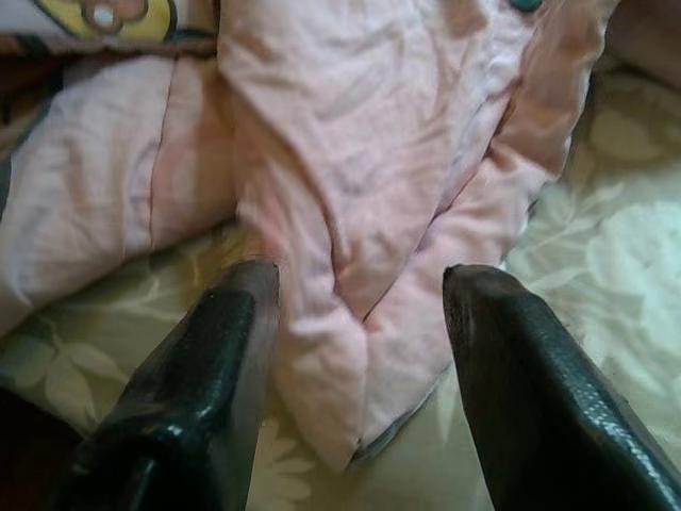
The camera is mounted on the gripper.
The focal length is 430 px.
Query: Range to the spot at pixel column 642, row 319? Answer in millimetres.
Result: 247
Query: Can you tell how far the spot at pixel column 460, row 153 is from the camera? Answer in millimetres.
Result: 247
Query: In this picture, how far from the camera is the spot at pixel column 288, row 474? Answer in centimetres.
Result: 21.4
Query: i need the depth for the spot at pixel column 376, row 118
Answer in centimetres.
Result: 22.7
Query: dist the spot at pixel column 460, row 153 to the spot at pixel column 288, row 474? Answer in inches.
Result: 7.8
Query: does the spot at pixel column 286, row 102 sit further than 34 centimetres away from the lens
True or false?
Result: False.
